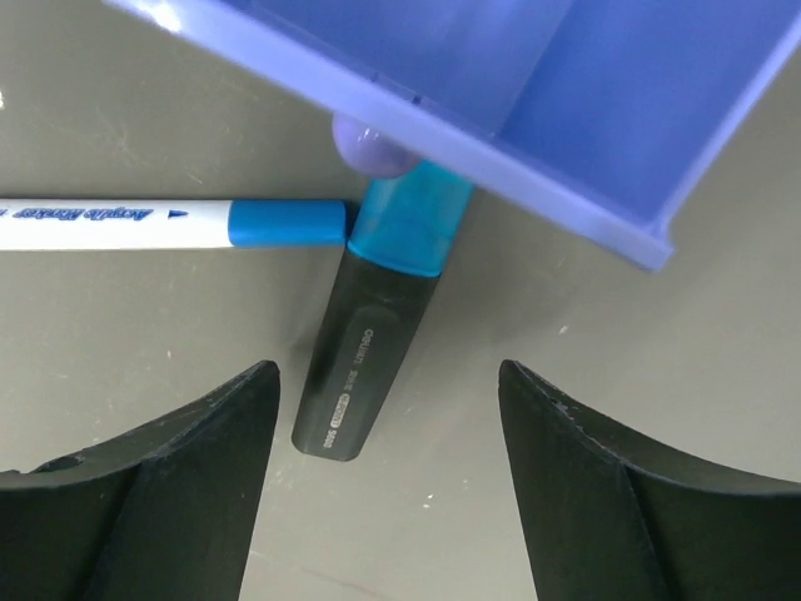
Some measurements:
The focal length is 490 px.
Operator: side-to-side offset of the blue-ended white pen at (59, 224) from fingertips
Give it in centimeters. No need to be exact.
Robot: 8 left
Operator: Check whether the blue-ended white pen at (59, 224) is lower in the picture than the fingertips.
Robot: no
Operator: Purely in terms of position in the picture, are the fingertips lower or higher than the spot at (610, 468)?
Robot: higher
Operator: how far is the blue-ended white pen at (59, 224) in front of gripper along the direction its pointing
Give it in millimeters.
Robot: 15
